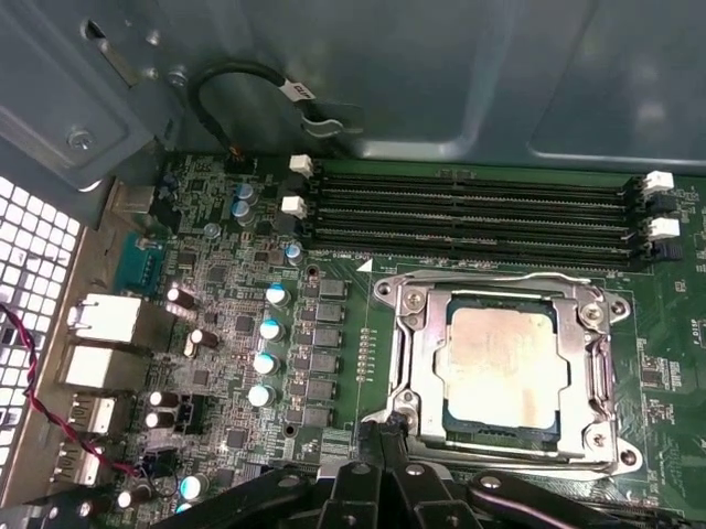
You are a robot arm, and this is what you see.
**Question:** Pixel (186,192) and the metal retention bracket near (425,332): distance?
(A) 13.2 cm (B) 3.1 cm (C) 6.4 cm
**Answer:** A

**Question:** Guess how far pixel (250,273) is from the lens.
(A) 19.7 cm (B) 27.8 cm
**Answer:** A

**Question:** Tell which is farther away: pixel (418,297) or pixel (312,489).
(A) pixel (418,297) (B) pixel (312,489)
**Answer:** A

